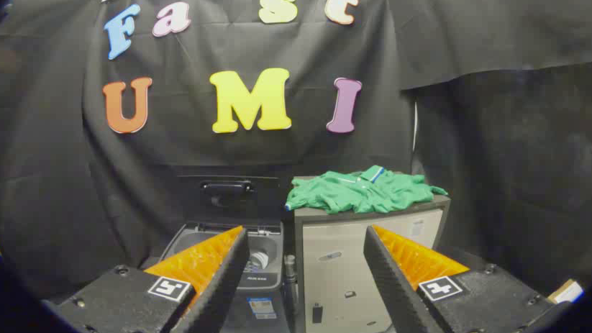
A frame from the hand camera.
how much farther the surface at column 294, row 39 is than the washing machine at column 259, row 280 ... 37 cm
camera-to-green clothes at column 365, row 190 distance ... 55 cm
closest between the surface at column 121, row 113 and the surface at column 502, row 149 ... the surface at column 502, row 149
